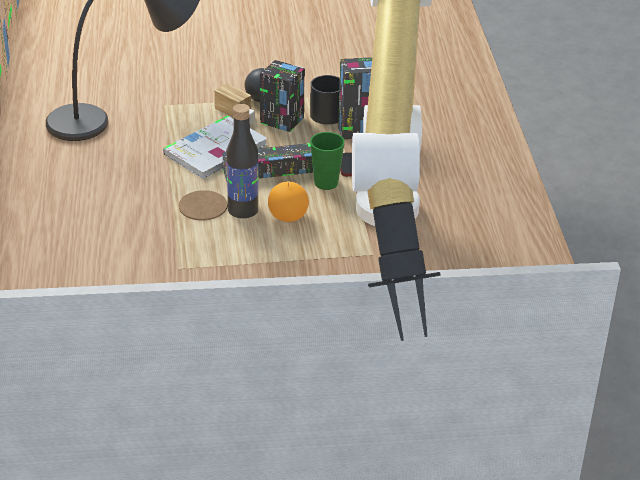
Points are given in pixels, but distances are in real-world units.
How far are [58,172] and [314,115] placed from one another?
553mm

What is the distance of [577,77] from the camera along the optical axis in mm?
4561

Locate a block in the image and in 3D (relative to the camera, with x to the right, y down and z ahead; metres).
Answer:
(230,98), at (-0.190, -0.300, 2.884)

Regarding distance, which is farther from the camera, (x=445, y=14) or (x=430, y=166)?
(x=445, y=14)

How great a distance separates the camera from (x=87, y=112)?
2.881m

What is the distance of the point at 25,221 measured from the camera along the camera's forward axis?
260.3cm

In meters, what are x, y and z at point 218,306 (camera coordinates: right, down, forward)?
(-0.168, 0.110, 2.255)

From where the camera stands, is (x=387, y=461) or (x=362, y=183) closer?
(x=362, y=183)

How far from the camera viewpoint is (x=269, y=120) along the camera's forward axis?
2.874 metres

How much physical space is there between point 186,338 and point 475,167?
2.600ft

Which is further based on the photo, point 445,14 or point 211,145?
point 445,14

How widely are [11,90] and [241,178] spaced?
70.3 cm

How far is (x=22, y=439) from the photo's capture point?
7.868 feet

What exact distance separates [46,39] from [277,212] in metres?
0.903

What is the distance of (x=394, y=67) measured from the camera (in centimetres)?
222.0

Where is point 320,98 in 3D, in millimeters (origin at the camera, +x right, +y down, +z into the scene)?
(1, -297, 2858)

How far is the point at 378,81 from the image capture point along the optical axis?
2.215 metres

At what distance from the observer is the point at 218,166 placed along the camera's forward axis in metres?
2.746

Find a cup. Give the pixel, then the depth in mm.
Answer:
(326, 159), 2649 mm
